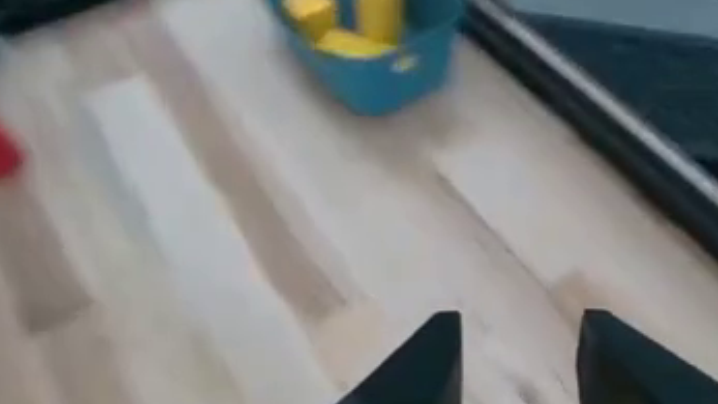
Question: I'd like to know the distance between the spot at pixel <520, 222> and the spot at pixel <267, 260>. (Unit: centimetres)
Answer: roughly 15.9 centimetres

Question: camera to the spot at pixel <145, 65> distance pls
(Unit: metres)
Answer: roughly 0.553 metres

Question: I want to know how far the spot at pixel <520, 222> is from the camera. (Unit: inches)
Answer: roughly 16.3 inches

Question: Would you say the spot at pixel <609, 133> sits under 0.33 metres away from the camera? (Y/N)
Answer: N

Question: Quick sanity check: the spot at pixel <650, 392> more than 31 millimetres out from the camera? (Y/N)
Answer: Y

